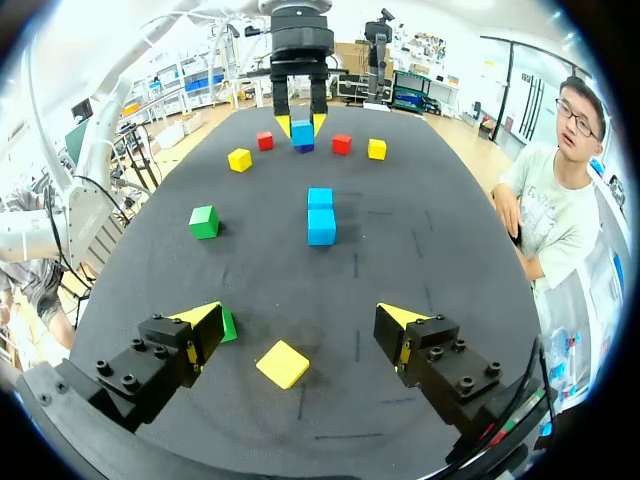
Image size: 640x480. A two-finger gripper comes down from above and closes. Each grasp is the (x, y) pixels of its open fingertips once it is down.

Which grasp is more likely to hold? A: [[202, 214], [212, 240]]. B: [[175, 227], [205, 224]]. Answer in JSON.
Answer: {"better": "A", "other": "finger_hits_object"}

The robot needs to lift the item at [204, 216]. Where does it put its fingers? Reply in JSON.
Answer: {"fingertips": [[190, 234], [223, 227]]}

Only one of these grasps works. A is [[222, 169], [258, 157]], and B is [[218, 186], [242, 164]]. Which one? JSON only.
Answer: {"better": "A", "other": "finger_hits_object"}

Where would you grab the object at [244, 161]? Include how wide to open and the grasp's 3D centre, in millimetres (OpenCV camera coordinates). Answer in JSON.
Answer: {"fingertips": [[228, 173], [251, 155]], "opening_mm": 70, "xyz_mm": [-122, -128, 365]}

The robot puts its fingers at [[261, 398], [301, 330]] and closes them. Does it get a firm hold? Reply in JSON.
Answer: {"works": true}

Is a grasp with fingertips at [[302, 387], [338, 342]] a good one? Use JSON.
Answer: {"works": false, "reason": "finger_hits_object"}

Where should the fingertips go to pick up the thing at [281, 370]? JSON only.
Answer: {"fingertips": [[263, 348], [311, 385]]}

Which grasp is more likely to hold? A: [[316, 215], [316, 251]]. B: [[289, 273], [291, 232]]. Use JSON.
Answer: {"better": "A", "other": "misses"}

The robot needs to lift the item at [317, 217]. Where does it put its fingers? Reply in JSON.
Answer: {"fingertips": [[300, 232], [342, 231]]}

